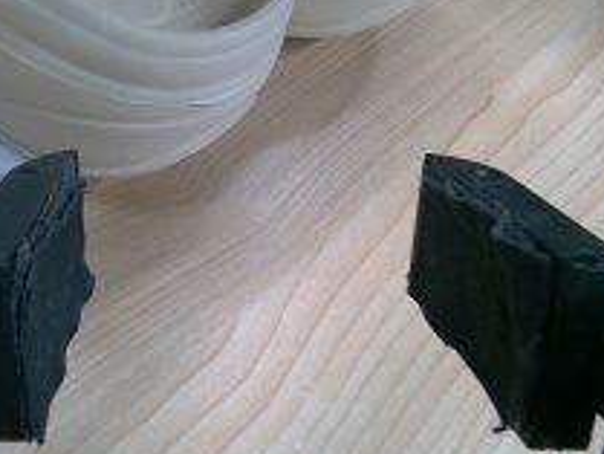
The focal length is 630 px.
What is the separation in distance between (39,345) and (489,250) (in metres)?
0.060

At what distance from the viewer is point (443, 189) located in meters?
0.098

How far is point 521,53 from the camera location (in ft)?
0.963

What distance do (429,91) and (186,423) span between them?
0.163m

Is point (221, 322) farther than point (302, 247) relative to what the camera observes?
No

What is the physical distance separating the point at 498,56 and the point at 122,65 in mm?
202

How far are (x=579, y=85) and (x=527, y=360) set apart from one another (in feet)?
0.814

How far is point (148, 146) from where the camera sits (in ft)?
0.491

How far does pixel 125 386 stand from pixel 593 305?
0.374 feet

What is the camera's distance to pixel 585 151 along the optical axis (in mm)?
278

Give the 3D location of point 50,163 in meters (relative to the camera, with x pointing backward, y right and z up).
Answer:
(-0.094, -0.040, 0.010)

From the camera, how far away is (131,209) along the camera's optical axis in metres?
0.179

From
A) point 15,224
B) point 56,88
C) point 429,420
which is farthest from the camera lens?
point 429,420

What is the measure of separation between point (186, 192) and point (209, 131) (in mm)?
37

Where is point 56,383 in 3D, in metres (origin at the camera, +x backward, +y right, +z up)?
(-0.084, -0.034, -0.022)

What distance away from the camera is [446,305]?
10.1 centimetres

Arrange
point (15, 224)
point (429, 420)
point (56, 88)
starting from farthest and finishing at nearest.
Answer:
point (429, 420) → point (56, 88) → point (15, 224)

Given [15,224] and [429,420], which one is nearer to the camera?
[15,224]

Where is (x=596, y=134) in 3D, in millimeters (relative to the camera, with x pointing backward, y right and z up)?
(-286, 121, 39)

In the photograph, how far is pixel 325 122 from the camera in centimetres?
22.7

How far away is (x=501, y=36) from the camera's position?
0.966 feet

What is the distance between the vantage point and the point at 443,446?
0.188m

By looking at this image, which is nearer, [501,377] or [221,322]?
[501,377]
